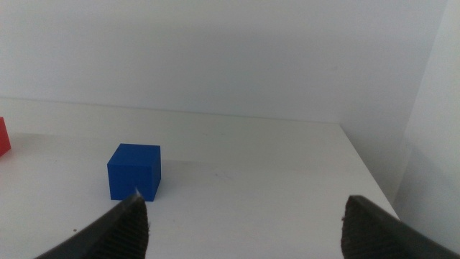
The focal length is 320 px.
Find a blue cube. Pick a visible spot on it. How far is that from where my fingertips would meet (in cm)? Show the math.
Where the fingertips would meet: pixel (245, 218), depth ≈ 11.9 cm
Blue cube: pixel (134, 162), depth ≈ 37.3 cm
Forward = object depth − fingertip depth = 37.3 − 11.9 = 25.4 cm
Right of the fingertips ≈ -11.1 cm
Down from the fingertips ≈ 0.4 cm
Distance = √(forward² + right² + down²) = √(25.4² + (-11.1)² + 0.4²) = 27.7 cm
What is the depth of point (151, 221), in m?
0.362
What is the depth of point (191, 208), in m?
0.388
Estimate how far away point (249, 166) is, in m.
0.484
